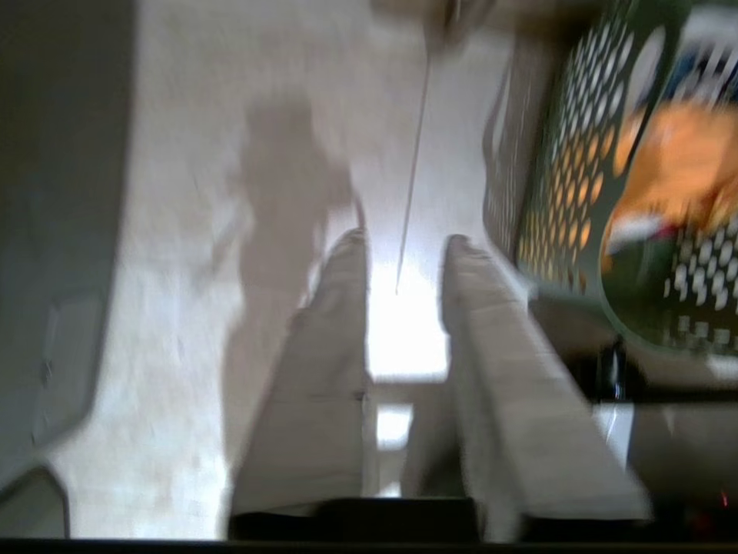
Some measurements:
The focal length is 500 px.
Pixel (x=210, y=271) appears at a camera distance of 69.2cm.
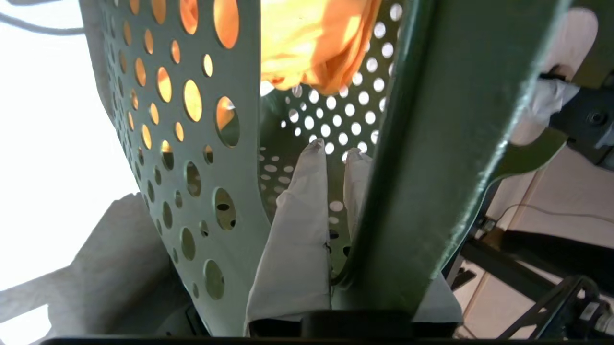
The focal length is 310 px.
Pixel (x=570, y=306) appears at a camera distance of 47.1cm.
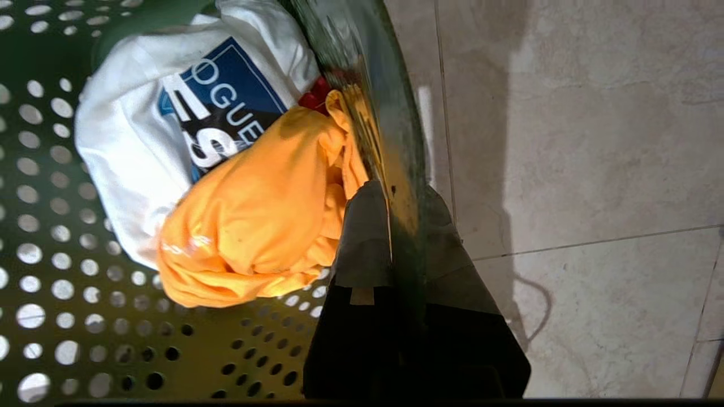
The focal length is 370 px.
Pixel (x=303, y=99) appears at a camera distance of 37.8cm.
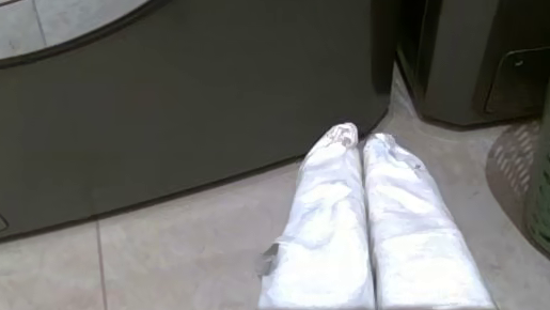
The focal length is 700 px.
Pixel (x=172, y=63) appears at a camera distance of 62.8cm.
